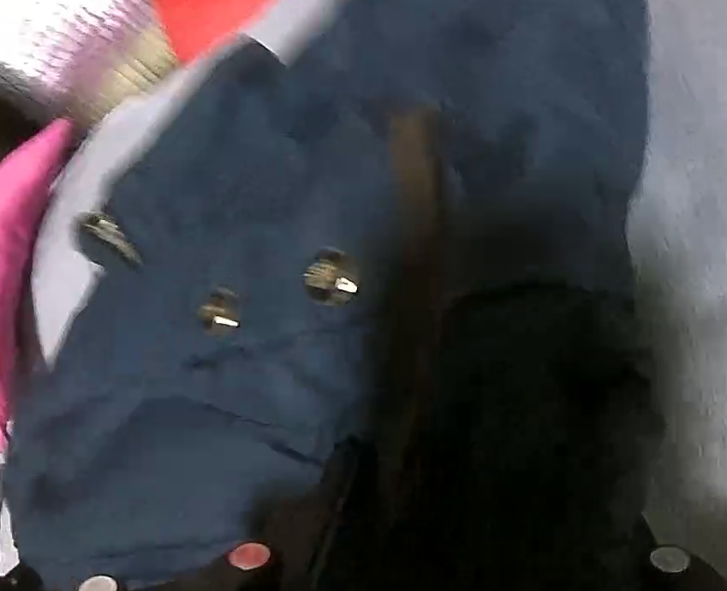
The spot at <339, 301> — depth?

Looks like 12.7cm.

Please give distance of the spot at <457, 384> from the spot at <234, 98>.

Estimated: 22.6cm.

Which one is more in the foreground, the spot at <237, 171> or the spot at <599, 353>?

The spot at <599, 353> is nearer the lens.

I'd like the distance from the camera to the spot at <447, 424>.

About 10.7cm.

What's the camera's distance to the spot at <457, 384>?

10.8cm from the camera.

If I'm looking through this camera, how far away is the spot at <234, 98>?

27.1cm.

